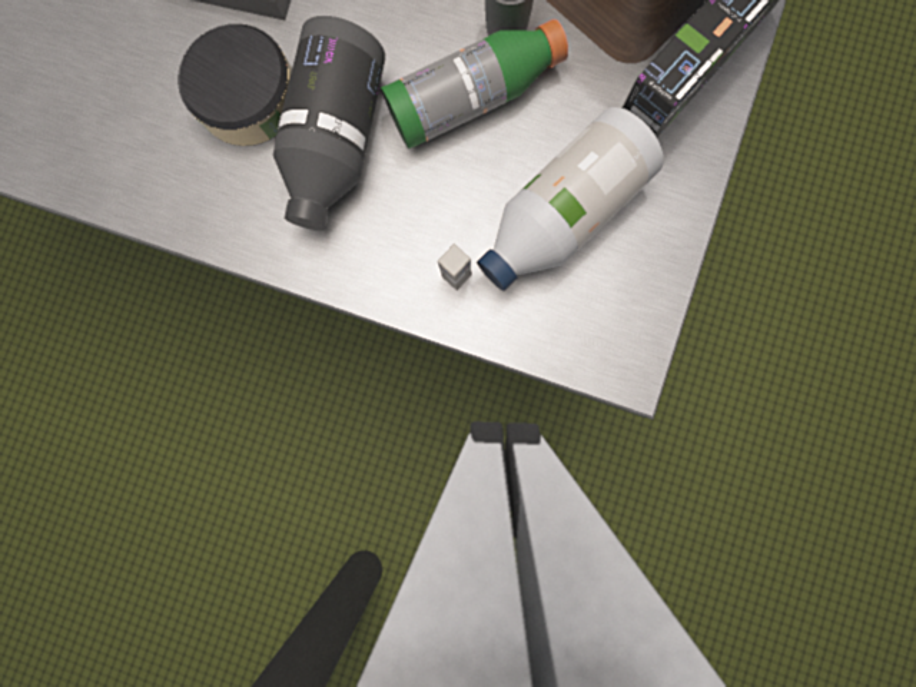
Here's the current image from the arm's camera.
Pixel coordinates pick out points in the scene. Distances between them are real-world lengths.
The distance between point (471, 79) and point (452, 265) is 139mm.
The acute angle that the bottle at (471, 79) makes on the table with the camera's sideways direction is 26 deg.
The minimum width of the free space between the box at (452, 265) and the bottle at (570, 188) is 4mm.
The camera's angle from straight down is 5 deg.
